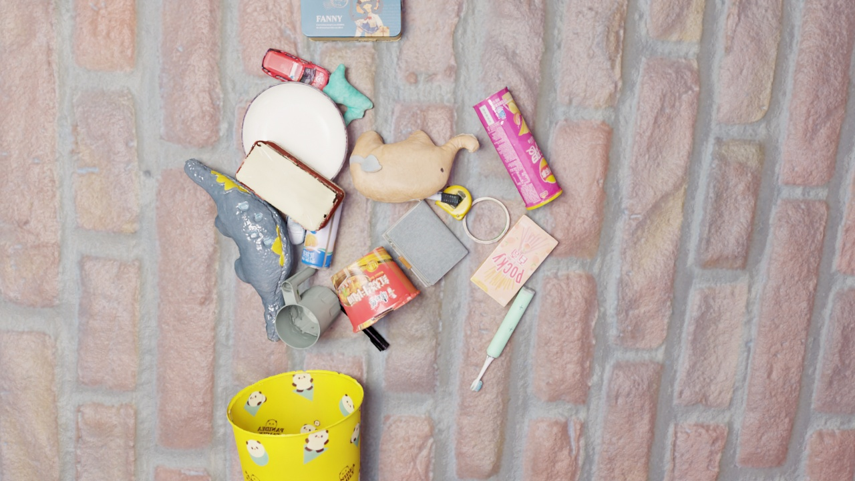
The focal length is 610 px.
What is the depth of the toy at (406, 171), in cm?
106.6
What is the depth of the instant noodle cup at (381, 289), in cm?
108.2
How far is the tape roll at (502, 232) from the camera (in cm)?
112.4
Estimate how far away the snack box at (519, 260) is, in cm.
113.0
